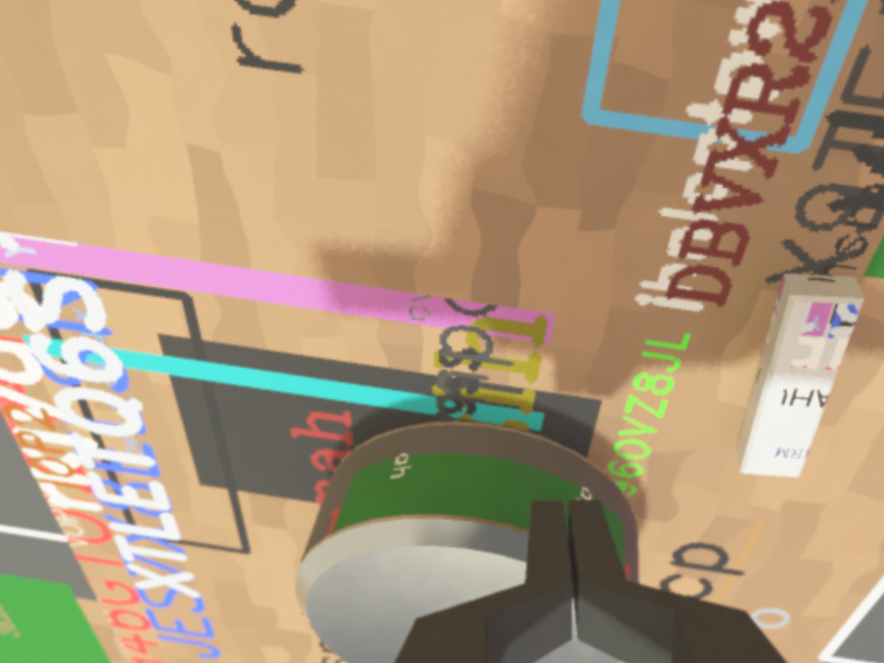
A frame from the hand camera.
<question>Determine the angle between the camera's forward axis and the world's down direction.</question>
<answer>43°</answer>
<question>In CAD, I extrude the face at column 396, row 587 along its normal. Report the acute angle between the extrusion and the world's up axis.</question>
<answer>0°</answer>
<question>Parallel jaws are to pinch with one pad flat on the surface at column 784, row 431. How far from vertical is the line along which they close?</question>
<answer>0°</answer>
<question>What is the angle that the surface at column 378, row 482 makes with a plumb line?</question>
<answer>0°</answer>
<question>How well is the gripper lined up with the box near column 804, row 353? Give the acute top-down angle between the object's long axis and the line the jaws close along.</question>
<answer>90°</answer>
